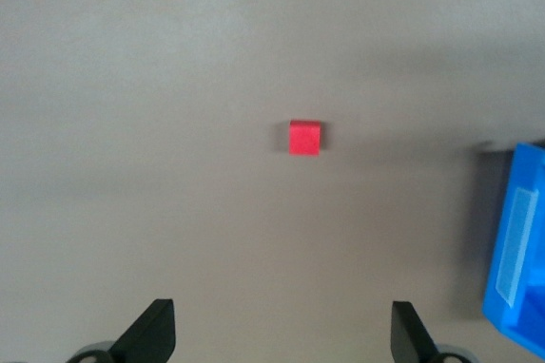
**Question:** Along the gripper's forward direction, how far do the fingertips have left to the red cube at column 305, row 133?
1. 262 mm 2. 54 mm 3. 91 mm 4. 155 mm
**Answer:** 1

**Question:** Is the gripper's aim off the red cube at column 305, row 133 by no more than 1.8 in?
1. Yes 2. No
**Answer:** 2

